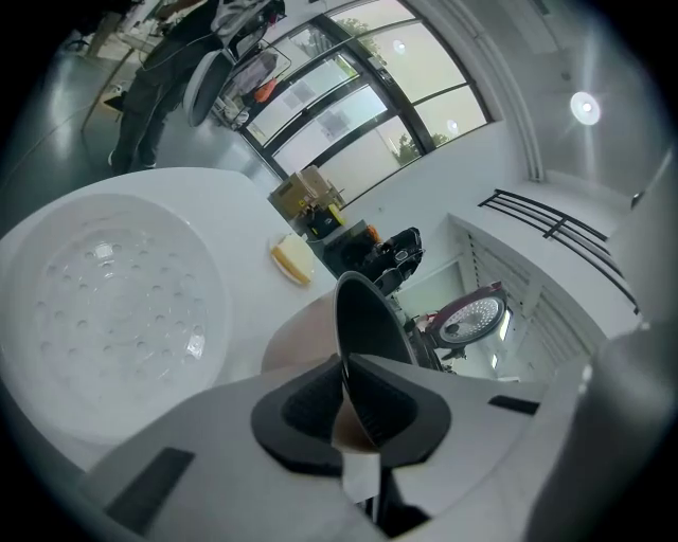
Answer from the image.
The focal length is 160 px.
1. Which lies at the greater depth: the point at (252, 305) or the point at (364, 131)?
the point at (364, 131)
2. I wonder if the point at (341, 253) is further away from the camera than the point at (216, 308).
yes
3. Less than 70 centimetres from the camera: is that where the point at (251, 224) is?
yes
